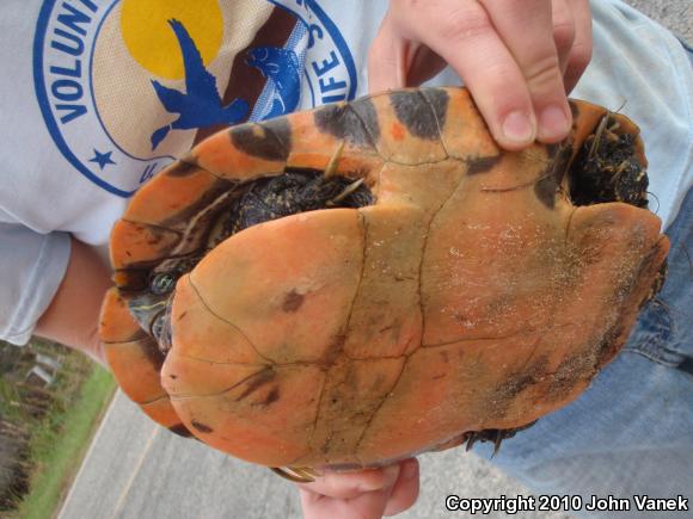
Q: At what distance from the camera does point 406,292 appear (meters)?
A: approximately 0.45 m
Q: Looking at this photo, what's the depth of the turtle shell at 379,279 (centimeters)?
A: approximately 45 cm
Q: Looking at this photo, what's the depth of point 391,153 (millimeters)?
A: approximately 452 mm
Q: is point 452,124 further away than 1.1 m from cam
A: no
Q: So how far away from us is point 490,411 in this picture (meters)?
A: approximately 0.50 m
